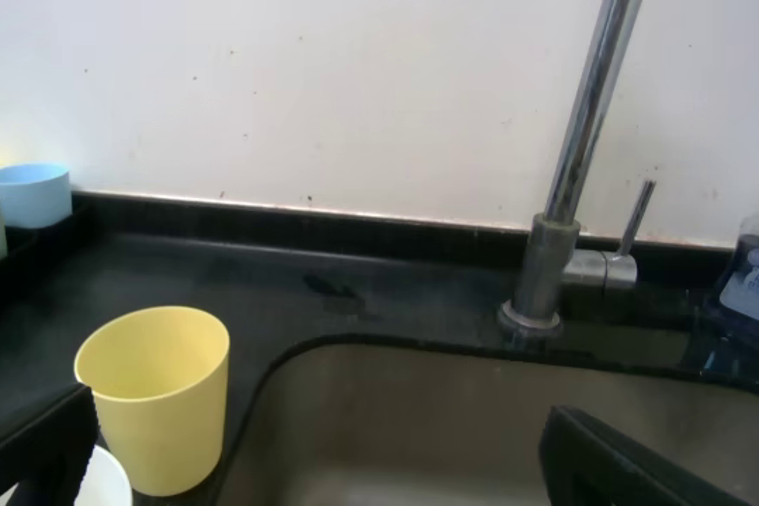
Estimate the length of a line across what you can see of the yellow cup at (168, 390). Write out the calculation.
Real size ≈ 10.0 cm
Endpoints: (132, 312), (207, 474)
Size in the image = sqrt((207 - 132)^2 + (474 - 312)^2) = 179 px
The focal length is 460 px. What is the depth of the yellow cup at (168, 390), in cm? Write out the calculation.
Distance = focal length * real size / size in the image = 460 * 10.0 / 179 = 25.7 cm
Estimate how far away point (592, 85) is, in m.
0.323
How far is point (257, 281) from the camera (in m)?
0.467
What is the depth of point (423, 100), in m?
0.447
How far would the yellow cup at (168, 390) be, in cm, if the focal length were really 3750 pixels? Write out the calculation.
Distance = focal length * real size / size in the image = 3750 * 10.0 / 179 = 209.5 cm
